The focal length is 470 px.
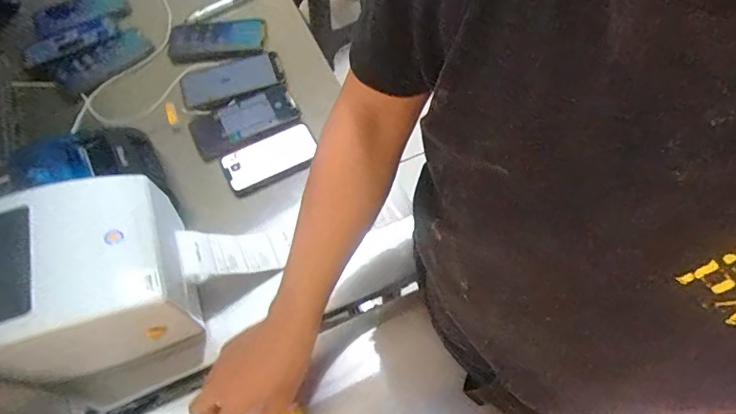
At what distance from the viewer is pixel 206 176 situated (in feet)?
2.417

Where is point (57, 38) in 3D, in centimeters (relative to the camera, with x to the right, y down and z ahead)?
(-55.7, -30.1, 85.3)

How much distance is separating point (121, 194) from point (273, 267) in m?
0.208

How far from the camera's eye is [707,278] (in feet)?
0.615

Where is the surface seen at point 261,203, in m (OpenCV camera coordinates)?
(-0.156, -0.005, 0.686)

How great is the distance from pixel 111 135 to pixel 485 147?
0.601 meters

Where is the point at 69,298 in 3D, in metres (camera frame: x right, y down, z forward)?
(-0.298, 0.092, 0.468)

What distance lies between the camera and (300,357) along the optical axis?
0.465 metres

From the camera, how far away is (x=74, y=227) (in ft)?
1.615

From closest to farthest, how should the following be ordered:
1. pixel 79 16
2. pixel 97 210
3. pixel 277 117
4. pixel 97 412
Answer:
1. pixel 97 210
2. pixel 97 412
3. pixel 277 117
4. pixel 79 16

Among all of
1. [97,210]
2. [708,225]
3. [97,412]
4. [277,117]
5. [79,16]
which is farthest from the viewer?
[79,16]

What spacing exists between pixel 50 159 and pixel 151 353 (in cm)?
29.0

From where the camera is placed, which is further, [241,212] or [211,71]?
[211,71]

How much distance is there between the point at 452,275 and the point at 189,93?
1.904ft

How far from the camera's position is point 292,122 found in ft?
2.468

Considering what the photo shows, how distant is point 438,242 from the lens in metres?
0.414

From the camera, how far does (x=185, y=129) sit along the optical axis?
0.795 m

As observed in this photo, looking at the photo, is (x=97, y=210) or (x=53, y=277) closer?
(x=53, y=277)

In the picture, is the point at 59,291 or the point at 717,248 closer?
the point at 717,248

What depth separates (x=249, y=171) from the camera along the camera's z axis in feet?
2.343

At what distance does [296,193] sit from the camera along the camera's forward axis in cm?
69.1

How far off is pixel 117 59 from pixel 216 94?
0.251m

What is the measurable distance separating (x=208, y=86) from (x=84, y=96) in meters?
0.241
